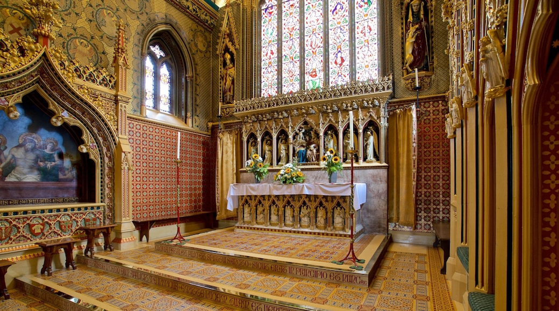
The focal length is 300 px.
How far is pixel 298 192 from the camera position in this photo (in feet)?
23.8

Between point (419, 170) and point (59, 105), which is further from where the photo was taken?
point (419, 170)

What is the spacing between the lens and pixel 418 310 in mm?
3516

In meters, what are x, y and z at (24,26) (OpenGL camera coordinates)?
(-5.16, 2.63, -6.04)

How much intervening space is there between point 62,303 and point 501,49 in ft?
19.2

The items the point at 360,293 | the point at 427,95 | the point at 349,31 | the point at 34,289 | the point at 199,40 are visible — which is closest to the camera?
the point at 360,293

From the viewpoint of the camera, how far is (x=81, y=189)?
285 inches

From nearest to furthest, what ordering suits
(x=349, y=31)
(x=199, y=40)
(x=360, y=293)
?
(x=360, y=293)
(x=349, y=31)
(x=199, y=40)

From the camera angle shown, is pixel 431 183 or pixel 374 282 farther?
pixel 431 183

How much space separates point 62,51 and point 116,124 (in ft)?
6.25

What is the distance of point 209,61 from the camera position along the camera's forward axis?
36.5 ft

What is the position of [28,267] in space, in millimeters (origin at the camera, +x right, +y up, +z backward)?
(-4715, -2107, -5602)

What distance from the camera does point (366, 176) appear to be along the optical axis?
792 cm

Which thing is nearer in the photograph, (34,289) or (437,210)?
(34,289)

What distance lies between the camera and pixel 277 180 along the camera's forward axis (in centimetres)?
809

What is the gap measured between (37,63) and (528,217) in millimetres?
7758

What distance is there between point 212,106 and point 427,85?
7179 mm

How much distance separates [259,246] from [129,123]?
190 inches

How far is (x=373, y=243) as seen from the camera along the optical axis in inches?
252

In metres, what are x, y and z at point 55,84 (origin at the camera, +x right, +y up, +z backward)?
(-4.69, 1.48, -6.23)

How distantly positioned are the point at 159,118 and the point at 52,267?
4821 millimetres

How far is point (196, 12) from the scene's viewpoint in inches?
412

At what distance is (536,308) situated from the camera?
5.97 feet
